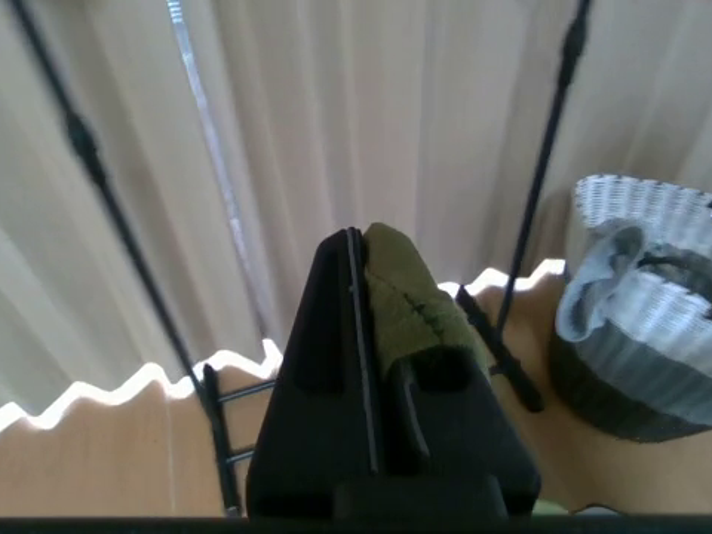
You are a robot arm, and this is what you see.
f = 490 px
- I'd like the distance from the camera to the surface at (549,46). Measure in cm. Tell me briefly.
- The surface at (549,46) appears at a camera distance of 95.1 cm.
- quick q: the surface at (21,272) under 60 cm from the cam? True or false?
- false
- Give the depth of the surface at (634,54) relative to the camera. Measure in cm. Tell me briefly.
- Measured from the camera, the surface at (634,54) is 102.2 cm away.
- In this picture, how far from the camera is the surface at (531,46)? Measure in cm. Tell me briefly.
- From the lens, the surface at (531,46) is about 93.5 cm away.
